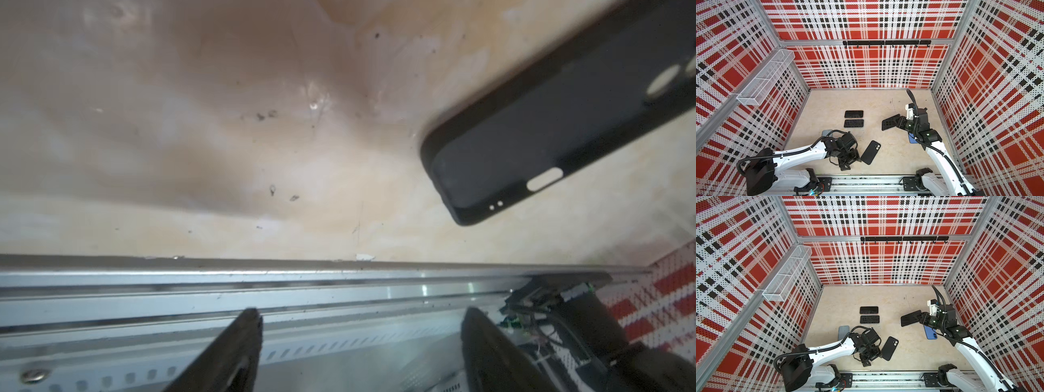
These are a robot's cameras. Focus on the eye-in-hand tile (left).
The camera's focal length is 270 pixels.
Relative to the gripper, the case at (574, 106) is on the right.
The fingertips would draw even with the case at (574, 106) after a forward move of 5.6 centimetres.
